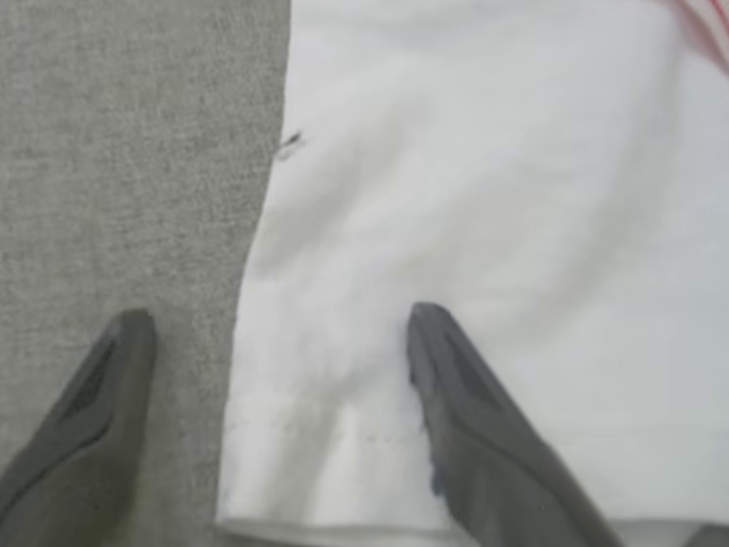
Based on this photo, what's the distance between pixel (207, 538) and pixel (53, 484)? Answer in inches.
0.9 in.
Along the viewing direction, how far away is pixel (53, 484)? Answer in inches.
2.7 in.
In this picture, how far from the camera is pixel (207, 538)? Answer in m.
0.085 m.
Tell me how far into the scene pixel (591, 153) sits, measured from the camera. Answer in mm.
117 mm.
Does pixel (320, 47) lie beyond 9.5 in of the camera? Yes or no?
No.
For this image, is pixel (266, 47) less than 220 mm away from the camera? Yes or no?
Yes.
